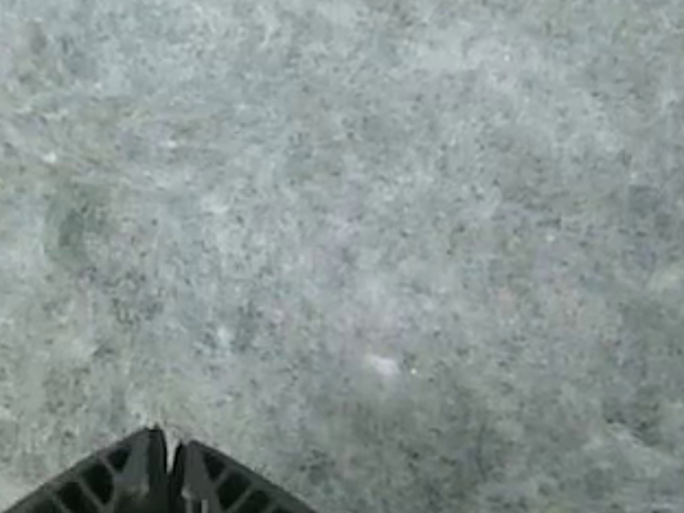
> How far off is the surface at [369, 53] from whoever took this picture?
203 millimetres.
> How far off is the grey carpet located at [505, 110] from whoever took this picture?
204 millimetres.
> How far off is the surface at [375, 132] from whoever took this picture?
198 millimetres.
